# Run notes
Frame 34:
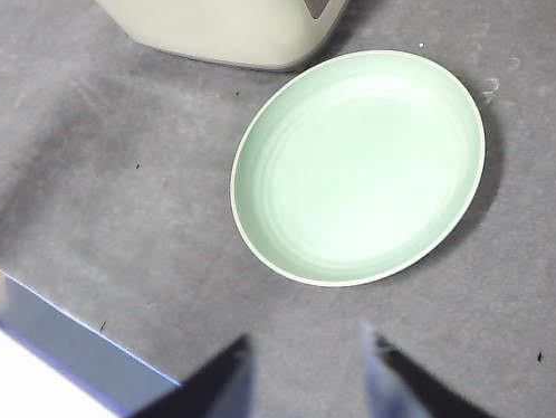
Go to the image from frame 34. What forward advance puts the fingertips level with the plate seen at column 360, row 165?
About 10.8 inches.

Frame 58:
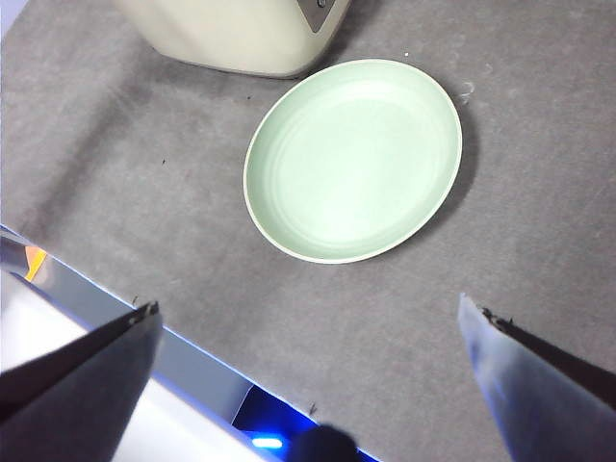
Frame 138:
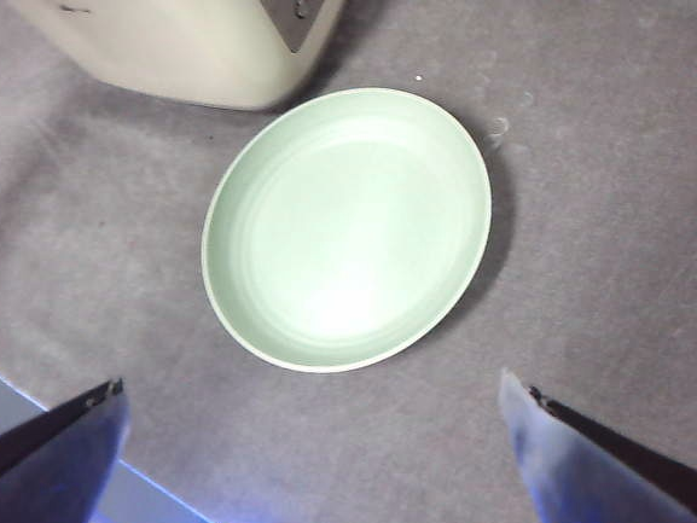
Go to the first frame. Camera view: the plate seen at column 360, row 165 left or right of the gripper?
Right.

